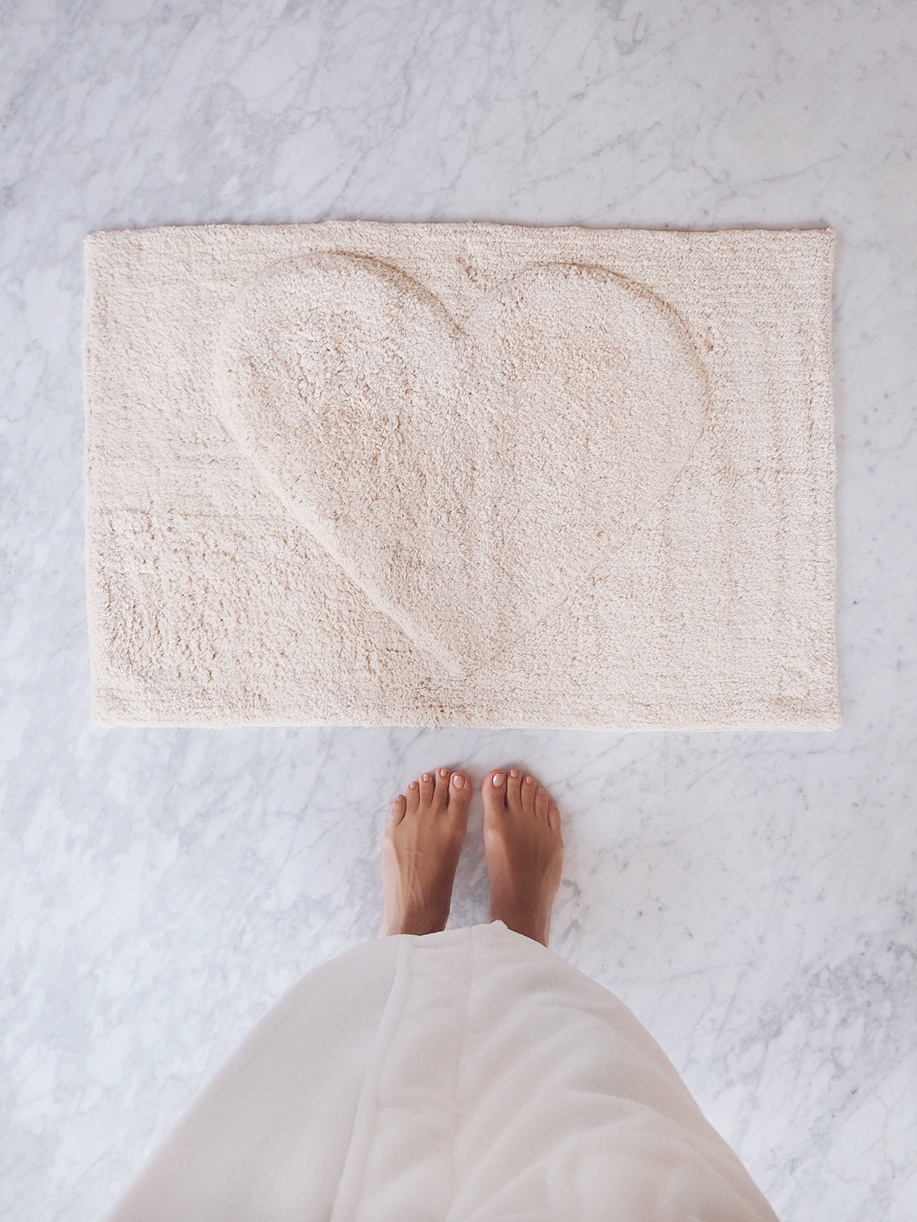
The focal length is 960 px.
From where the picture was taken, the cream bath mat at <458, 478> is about 1.12 metres away.
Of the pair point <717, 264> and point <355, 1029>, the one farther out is point <717, 264>.
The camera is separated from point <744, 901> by 1.14 metres.
